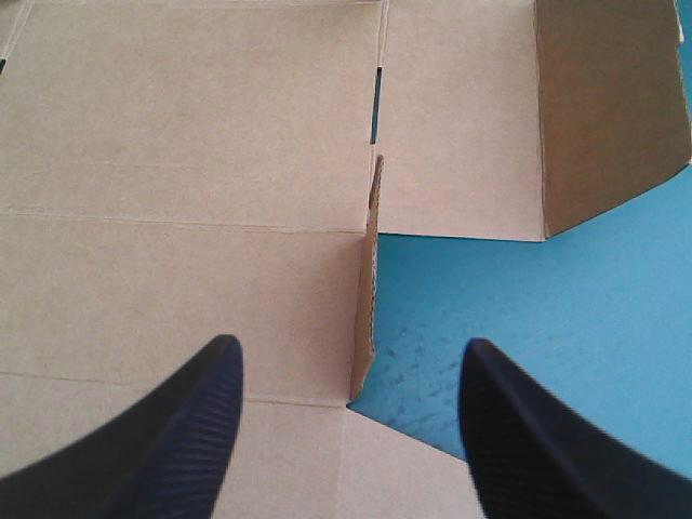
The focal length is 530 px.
The spot at pixel x=441, y=501 and the spot at pixel x=275, y=57: distance? Use cm. No need to be exact. Spell it out. Answer: twenty-nine centimetres
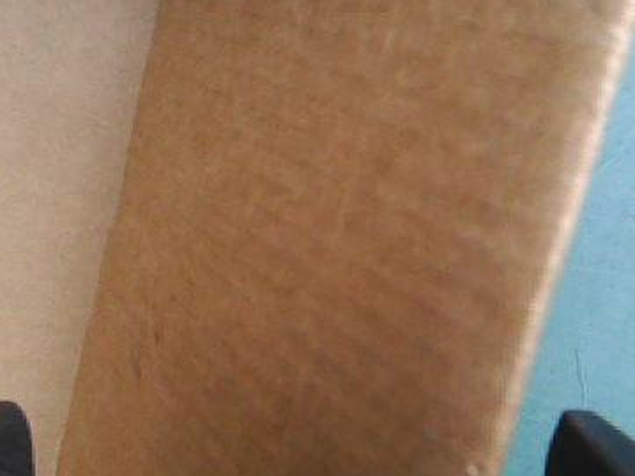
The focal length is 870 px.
The spot at pixel x=621, y=108 and the spot at pixel x=16, y=220: distance? Use cm. No need to be exact. Spell it out. Answer: fourteen centimetres
